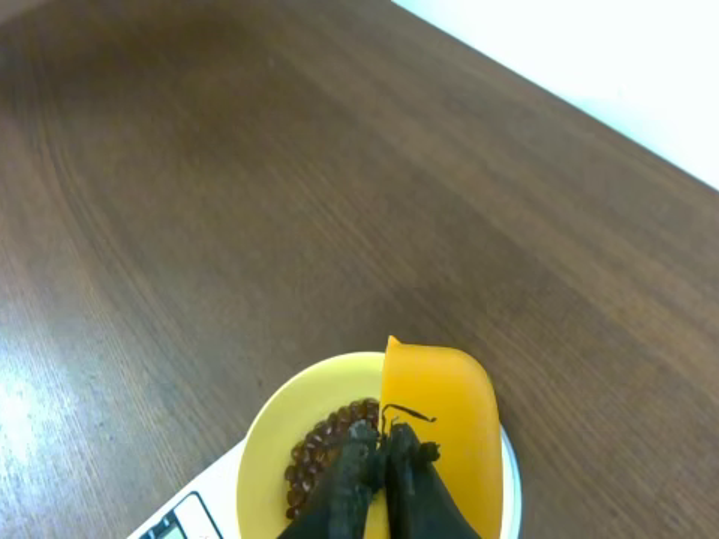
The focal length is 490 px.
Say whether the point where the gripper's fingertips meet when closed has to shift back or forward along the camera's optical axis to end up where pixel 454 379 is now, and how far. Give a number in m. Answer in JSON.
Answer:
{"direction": "forward", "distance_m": 0.029}

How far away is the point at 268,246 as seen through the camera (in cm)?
40.9

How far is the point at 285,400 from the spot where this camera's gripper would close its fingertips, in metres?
0.166

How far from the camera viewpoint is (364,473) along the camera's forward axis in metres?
0.072

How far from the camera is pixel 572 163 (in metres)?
0.398

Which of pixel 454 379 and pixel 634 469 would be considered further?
pixel 634 469

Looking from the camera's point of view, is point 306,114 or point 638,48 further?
point 306,114

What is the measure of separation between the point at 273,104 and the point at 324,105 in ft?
0.184

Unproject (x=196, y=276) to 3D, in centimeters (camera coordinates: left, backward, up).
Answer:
(13.2, -40.5, -0.6)

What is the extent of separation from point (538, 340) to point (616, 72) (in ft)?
0.755

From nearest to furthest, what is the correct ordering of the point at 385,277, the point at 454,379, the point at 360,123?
the point at 454,379 → the point at 385,277 → the point at 360,123

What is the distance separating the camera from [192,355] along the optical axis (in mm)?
367

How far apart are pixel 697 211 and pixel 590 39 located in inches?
6.30

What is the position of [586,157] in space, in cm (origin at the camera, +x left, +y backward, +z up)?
(-19.2, -40.0, 9.4)

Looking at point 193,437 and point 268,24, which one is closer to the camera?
point 193,437

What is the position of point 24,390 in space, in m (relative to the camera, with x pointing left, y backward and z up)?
(0.251, -0.377, -0.091)

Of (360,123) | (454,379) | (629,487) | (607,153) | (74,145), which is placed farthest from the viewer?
(74,145)

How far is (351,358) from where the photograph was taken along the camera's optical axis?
0.249 m

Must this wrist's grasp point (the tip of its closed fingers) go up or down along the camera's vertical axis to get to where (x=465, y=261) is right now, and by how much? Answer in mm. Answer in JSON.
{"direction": "up", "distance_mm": 41}

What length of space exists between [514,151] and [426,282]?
15.0cm

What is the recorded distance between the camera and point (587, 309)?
329 mm

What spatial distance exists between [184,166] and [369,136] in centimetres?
18.1

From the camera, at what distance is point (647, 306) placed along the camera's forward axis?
0.322 meters

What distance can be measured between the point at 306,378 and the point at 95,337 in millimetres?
227

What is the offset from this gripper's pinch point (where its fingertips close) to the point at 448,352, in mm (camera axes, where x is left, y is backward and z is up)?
(-20, -40, 12)

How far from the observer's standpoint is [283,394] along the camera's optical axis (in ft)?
0.818

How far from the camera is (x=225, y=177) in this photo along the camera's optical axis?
1.512 ft
